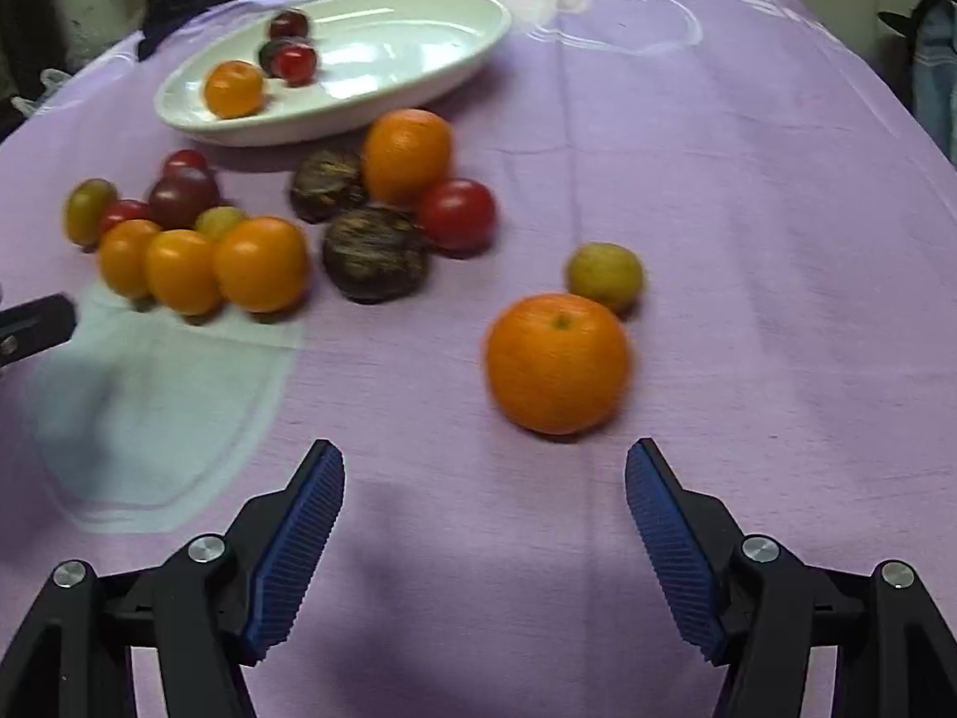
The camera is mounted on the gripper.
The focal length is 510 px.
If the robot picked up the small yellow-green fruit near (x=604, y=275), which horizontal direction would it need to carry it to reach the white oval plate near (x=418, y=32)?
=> left
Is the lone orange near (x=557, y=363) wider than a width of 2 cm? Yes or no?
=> yes
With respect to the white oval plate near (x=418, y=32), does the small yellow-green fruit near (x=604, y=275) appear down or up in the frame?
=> down
